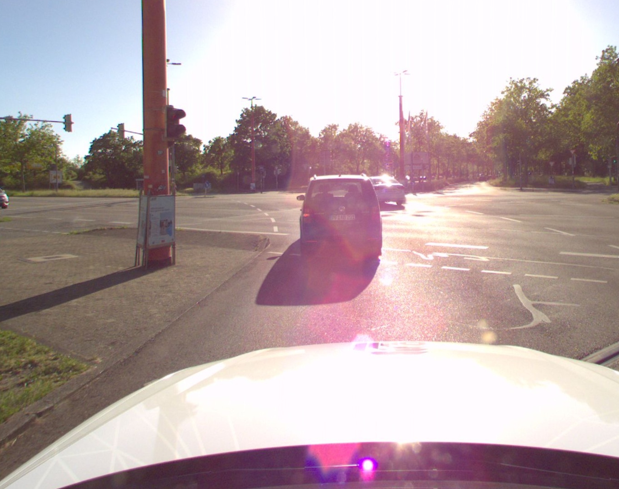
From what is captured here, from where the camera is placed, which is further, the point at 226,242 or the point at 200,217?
the point at 200,217

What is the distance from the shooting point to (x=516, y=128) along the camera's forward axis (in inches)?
1969

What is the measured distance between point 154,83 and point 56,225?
12031 mm

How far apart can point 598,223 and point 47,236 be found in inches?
628

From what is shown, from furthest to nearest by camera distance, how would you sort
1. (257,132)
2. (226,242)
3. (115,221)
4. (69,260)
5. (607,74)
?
(257,132), (607,74), (115,221), (226,242), (69,260)

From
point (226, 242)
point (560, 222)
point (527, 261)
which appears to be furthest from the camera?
point (560, 222)

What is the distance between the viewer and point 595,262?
23.1 ft

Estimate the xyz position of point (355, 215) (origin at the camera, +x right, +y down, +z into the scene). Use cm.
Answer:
(91, -55, 845)

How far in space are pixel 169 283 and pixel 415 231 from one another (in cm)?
690

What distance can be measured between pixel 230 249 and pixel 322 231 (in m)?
2.82

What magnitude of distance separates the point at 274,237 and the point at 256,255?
283 centimetres

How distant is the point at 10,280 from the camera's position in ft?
24.7

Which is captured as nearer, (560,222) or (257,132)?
(560,222)

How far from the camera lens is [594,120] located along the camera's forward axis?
48.7m

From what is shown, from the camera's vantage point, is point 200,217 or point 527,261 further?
point 200,217

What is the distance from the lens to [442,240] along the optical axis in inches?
404

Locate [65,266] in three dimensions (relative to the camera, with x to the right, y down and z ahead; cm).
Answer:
(-422, 30, 888)

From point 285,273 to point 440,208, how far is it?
517 inches

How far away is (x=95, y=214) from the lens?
78.1 feet

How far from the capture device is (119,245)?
456 inches

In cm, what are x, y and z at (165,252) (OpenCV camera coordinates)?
(-251, 8, 869)

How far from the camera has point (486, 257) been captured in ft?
26.5

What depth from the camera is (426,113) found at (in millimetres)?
57025
